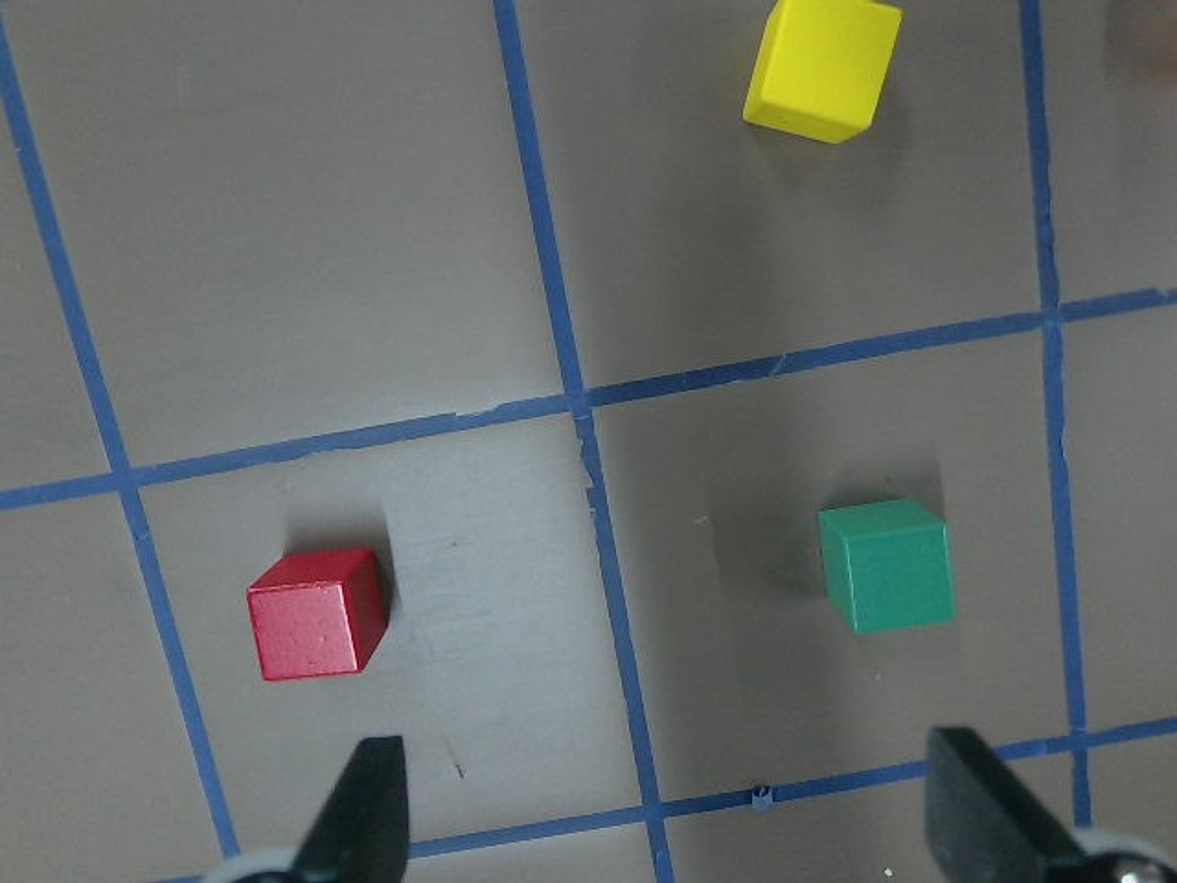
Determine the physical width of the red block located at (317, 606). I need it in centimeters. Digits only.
6.4
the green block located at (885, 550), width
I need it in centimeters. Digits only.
6.0
